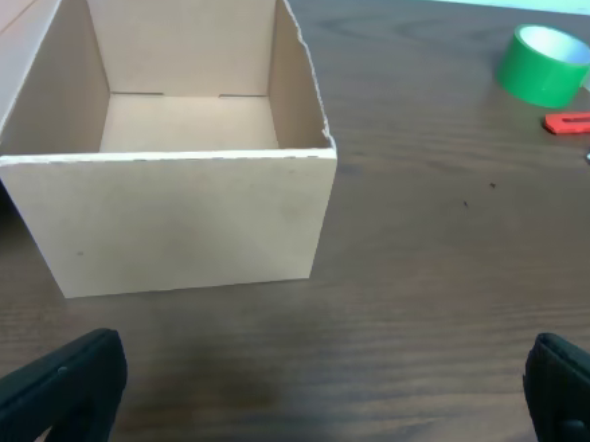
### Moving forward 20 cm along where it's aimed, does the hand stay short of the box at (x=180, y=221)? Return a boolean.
False

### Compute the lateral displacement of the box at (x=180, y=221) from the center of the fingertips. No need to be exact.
Left 7 cm.

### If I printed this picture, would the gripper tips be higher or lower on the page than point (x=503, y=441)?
Higher.

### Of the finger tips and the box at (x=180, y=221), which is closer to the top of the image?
The box at (x=180, y=221).

